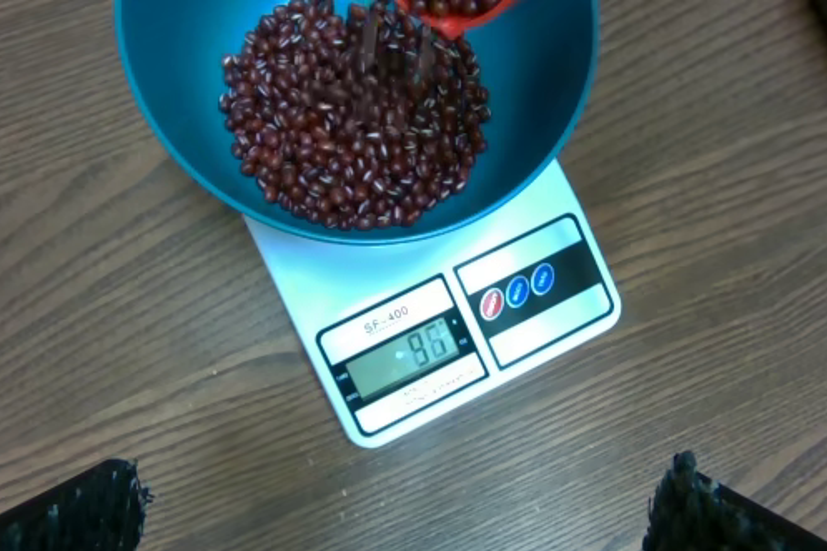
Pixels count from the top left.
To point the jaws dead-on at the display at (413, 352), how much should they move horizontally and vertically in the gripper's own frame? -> The in-plane displacement from the gripper axis to the display at (413, 352) amounts to 0.2 in to the right and 2.5 in down.
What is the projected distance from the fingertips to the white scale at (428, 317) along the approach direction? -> 6.3 in or so.
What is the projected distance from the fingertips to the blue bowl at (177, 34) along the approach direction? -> 6.5 in or so.
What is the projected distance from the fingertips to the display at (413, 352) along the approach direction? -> 6.0 in or so.
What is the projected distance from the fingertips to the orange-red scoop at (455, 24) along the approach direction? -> 4.4 in or so.
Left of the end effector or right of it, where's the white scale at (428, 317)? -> Right, as far as I can tell.
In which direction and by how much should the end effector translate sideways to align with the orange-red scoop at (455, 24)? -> Roughly 0.6 in to the right for the orange-red scoop at (455, 24).
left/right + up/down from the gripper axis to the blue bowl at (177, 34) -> The alignment correction needed for the blue bowl at (177, 34) in the tool frame is 3.5 in to the left and 2.9 in up.
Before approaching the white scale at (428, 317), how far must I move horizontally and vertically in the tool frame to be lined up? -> The sideways and vertical offset from the gripper's axis to the white scale at (428, 317) is 0.4 in to the right and 1.9 in down.
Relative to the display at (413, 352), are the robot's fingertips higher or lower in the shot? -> The robot's fingertips are lower in the shot.
